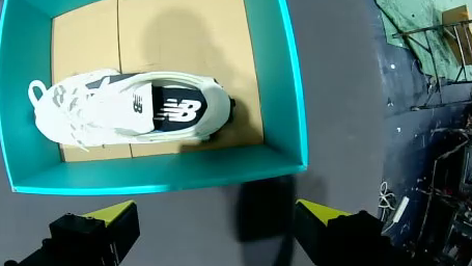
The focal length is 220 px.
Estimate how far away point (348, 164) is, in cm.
36.0
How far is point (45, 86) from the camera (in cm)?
28.8
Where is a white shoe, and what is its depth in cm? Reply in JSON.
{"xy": [129, 110], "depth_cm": 23.4}
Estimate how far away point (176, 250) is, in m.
0.354
